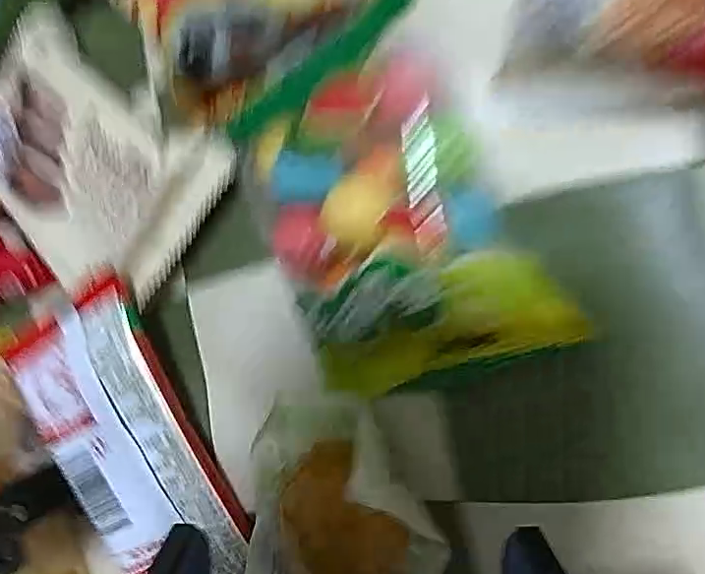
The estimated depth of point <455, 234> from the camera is 7 inches.
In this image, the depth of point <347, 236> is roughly 7 inches.
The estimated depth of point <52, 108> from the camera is 9 inches.
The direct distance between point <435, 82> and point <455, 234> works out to 2 inches.
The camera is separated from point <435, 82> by 7 inches.
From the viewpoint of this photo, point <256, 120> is 7 inches away.
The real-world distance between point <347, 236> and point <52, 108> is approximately 5 inches.
